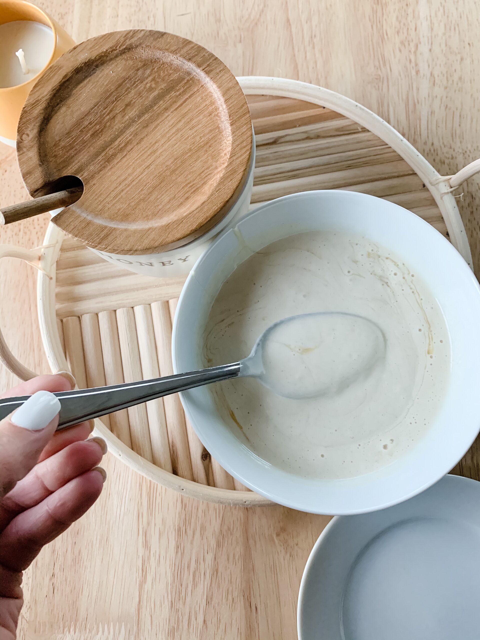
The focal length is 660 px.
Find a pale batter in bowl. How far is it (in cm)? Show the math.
Location: (357, 406)
Opposite edges: (286, 239), (376, 469)
Apparent span = √((376 - 286)² + (469 - 239)²) = 247 px
Actual span ≈ 12.3 cm
Depth = focal length · actual span / apparent span = 660 · 12.3 / 247 = 32.9 cm
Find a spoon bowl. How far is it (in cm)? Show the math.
Location: (316, 354)
Opposite edges: (240, 369), (385, 341)
Apparent span = √((385 - 240)² + (369 - 341)²) = 148 px
Actual span ≈ 7.2 cm
Depth = focal length · actual span / apparent span = 660 · 7.2 / 148 = 32.1 cm
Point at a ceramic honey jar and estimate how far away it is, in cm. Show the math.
Location: (139, 148)
Opposite edges: (72, 48), (205, 248)
Apparent span = √((205 - 72)² + (248 - 48)²) = 240 px
Actual span ≈ 10.5 cm
Depth = focal length · actual span / apparent span = 660 · 10.5 / 240 = 28.9 cm
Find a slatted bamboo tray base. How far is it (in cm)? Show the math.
Location: (145, 306)
Opposite edges: (104, 422), (356, 124)
Apparent span = √((356 - 104)² + (422 - 124)²) = 390 px
Actual span ≈ 20.7 cm
Depth = focal length · actual span / apparent span = 660 · 20.7 / 390 = 35.0 cm
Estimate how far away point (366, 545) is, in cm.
35.2
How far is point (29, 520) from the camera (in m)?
0.333
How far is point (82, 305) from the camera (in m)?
0.352
